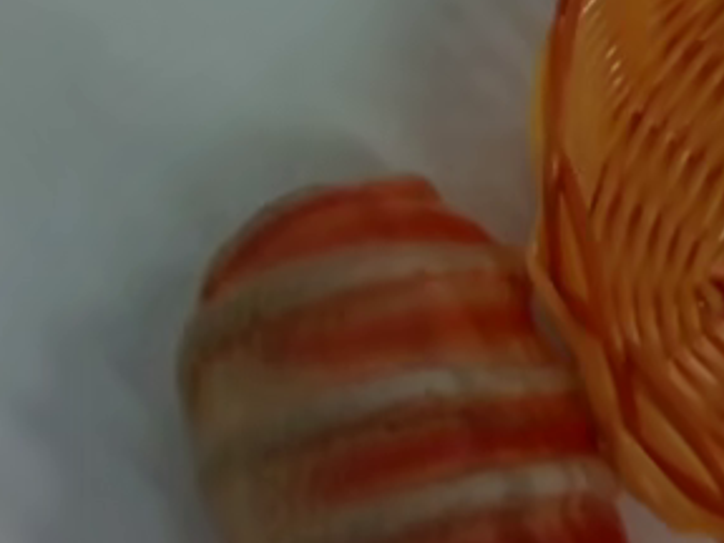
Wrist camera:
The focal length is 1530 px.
How distant is point (104, 405) from the bread at pixel (428, 491)? The distance of the bread at pixel (428, 491) from point (104, 405) is about 2.2 inches.
Between point (360, 360) and point (275, 499), how far is it? Measured point to point, point (275, 499) and point (360, 360) are 0.9 inches apart.
What depth does the camera see the bread at pixel (428, 491) at? The distance from the camera to the bread at pixel (428, 491) is 8.4 inches.
